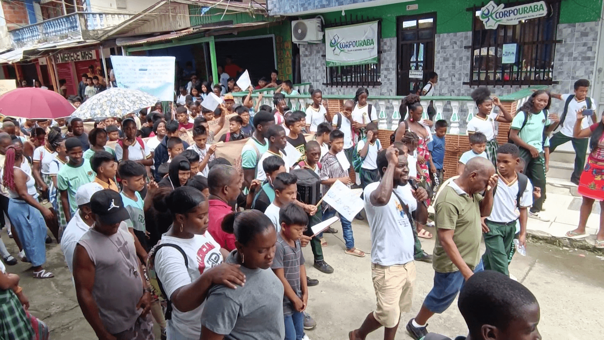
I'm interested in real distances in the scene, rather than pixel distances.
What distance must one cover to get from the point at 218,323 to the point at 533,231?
193 inches

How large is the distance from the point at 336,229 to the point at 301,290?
296cm

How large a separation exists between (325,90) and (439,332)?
877cm

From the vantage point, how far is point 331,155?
499 cm

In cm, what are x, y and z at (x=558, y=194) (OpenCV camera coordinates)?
(402, 38, 652)

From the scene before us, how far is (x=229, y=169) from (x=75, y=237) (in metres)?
1.09

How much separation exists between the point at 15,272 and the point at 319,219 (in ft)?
12.9

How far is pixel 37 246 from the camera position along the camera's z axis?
16.6 ft

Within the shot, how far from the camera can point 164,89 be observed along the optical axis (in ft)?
22.2

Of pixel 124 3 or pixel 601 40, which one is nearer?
pixel 601 40

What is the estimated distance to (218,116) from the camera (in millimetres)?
7434

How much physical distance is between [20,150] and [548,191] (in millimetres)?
7454

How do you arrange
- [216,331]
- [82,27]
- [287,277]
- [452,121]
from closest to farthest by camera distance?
[216,331] → [287,277] → [452,121] → [82,27]

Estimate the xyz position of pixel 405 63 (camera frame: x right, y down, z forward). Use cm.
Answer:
(249, -257, 1003)

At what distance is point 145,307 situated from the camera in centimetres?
265

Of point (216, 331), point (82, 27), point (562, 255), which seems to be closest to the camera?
point (216, 331)

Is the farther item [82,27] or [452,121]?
[82,27]

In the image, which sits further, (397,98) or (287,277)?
(397,98)

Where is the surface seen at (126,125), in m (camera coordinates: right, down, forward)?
(-2.31, -0.58, 5.48)

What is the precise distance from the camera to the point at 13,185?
4.77 meters

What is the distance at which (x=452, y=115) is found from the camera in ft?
22.0

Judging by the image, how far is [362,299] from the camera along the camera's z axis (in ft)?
13.6

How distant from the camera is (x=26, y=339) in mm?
2506
